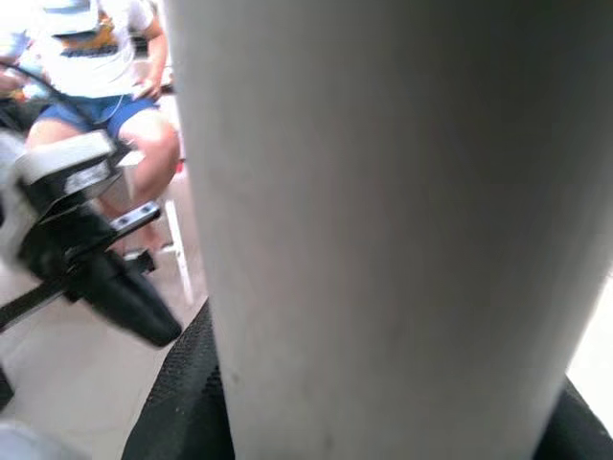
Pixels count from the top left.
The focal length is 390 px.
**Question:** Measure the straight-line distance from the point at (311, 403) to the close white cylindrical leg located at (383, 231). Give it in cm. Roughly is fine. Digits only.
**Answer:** 3

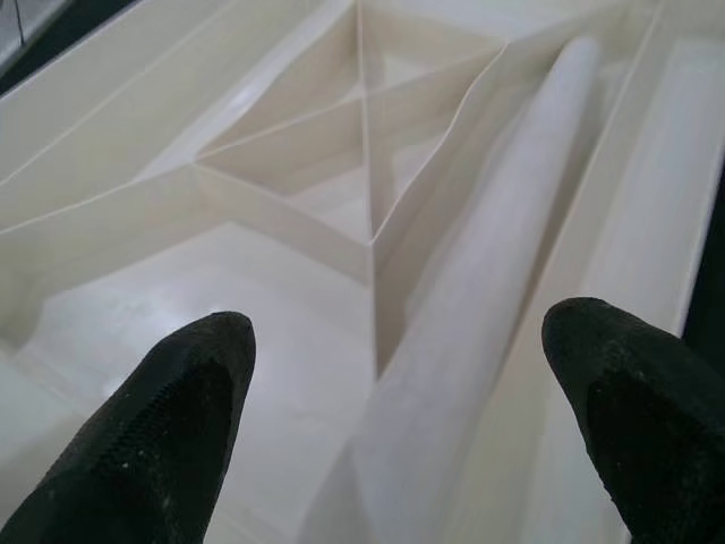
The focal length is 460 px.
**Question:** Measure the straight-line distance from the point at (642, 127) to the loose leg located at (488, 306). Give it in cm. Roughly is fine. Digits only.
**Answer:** 13

